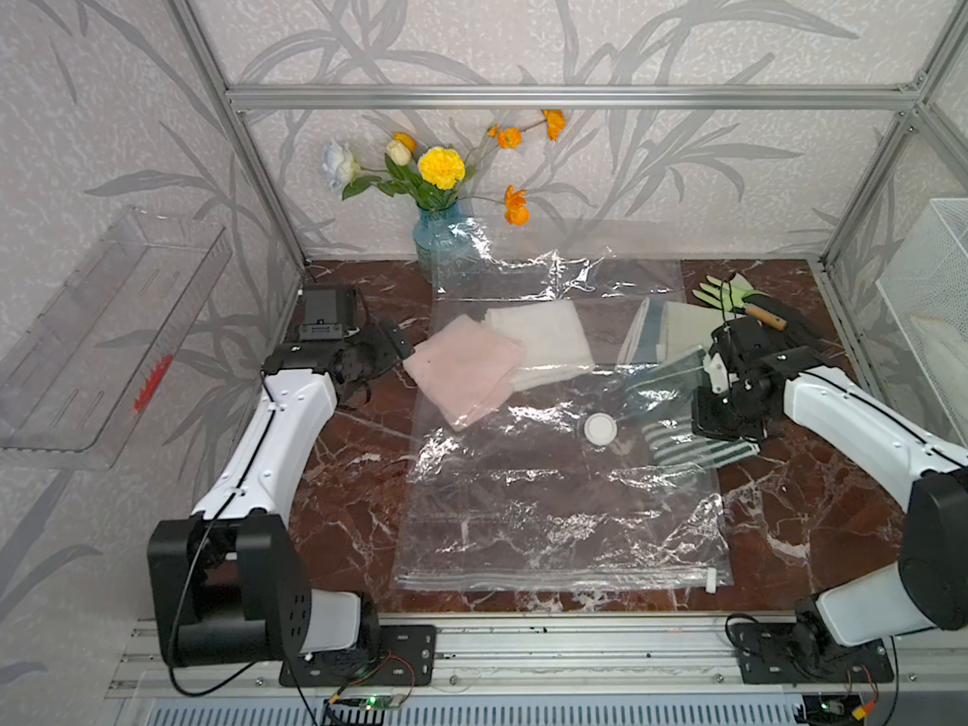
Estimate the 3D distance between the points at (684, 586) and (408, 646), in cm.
39.3
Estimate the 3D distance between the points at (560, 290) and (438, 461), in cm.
40.2
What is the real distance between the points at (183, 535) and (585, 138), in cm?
87.6
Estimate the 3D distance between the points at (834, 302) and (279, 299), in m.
1.196
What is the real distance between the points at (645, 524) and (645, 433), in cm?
14.8
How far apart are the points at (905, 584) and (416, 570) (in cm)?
62.3
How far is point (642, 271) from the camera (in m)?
1.102
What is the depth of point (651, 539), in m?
0.847
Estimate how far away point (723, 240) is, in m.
1.251
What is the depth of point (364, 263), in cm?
124.3
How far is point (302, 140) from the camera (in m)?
1.045
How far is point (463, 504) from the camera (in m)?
0.893
